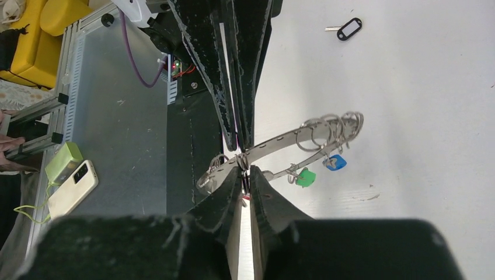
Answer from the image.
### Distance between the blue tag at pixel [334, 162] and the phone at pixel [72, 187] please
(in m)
0.613 m

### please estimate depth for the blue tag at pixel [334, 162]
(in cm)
38.4 cm

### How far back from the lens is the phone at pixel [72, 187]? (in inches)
24.1 in

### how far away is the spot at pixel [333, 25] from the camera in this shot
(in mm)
448 mm

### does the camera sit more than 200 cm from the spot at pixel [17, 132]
no

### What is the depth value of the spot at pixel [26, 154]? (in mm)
742 mm

